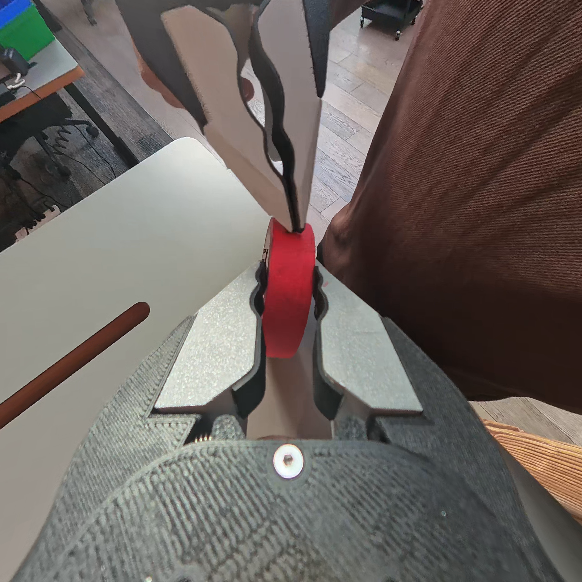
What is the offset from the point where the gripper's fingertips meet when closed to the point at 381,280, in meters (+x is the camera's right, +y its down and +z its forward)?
(0.082, 0.006, 0.069)

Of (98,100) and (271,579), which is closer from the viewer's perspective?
(271,579)

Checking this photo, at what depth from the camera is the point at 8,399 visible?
8.52 inches

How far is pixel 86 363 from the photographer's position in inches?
8.77

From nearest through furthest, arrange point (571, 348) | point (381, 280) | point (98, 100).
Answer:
point (571, 348)
point (381, 280)
point (98, 100)

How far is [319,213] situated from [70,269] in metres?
1.30

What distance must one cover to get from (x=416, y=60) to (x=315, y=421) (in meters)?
0.26

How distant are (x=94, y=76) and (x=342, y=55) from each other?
6.725 feet

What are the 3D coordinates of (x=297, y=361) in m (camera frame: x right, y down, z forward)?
(0.006, 0.060, 0.206)

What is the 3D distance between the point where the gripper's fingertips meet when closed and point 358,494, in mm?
120

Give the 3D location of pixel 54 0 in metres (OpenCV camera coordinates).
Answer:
(-2.442, -3.002, 2.520)

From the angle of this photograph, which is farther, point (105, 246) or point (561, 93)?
point (105, 246)

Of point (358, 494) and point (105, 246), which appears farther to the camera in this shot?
point (105, 246)

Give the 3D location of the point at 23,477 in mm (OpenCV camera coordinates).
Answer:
(-214, 149, 195)

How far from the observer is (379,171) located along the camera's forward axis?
0.659ft

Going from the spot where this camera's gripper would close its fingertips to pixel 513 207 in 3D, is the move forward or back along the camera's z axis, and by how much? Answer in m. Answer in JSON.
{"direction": "back", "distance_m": 0.035}

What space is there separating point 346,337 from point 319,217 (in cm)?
140.6

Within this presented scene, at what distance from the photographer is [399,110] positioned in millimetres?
174

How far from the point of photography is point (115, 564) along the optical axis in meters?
0.04

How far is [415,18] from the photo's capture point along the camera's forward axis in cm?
186.4

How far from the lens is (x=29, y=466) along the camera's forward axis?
7.76 inches

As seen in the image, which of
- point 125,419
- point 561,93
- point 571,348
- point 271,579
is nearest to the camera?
point 271,579

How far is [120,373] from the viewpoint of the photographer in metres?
0.22

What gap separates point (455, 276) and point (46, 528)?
19.6cm

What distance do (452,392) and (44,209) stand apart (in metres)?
2.31

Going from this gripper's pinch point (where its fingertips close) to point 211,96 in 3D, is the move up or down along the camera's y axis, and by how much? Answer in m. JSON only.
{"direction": "up", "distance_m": 0.070}

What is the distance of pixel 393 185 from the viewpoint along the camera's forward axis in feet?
0.59
